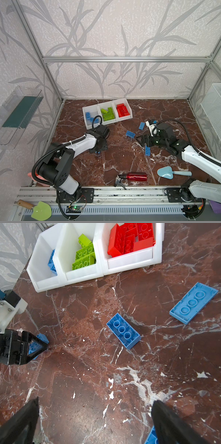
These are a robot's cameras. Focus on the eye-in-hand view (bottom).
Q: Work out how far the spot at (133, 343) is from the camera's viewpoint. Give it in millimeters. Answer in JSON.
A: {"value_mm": 234}
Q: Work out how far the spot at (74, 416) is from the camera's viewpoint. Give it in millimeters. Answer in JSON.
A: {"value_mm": 240}
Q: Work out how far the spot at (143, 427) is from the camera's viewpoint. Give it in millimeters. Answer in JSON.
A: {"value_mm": 201}
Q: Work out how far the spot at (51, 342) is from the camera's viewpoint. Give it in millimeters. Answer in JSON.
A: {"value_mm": 324}
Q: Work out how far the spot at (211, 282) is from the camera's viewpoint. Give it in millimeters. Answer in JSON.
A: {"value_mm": 239}
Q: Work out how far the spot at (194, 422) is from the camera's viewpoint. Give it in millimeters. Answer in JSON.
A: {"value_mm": 186}
